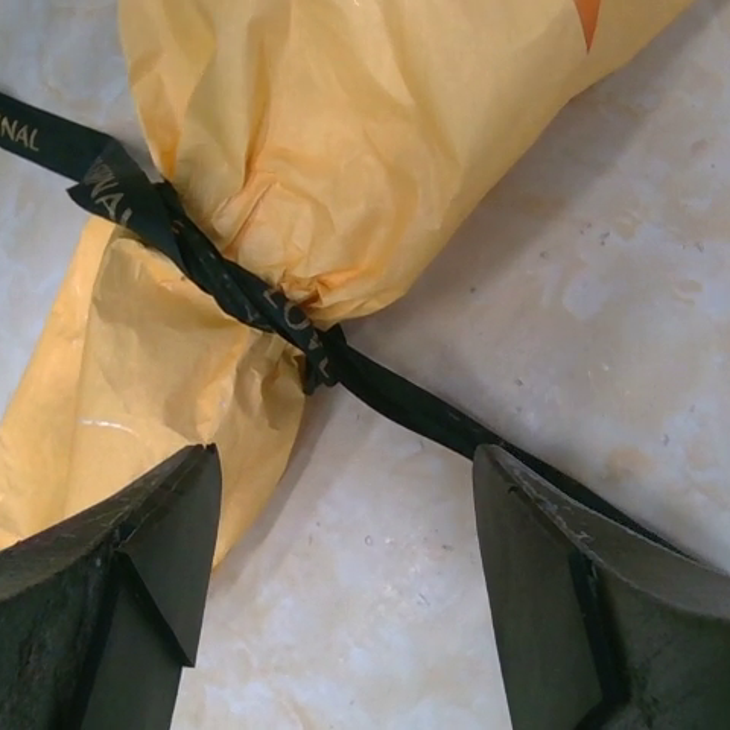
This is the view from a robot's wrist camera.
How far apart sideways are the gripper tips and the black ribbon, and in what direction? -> 127 mm to the left.
